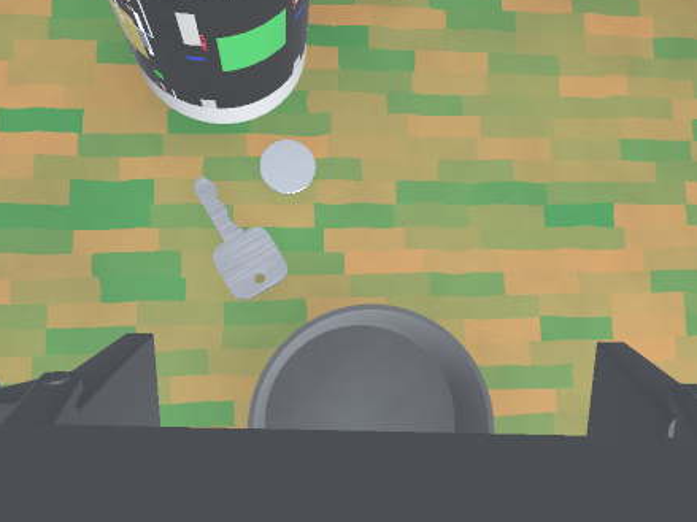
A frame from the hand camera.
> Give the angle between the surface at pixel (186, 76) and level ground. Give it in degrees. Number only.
90
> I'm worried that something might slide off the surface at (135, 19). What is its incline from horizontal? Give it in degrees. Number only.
90
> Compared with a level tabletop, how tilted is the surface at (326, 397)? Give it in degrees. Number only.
0
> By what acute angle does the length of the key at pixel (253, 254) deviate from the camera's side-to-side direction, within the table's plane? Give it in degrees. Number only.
59
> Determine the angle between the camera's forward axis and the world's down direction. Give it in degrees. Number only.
12
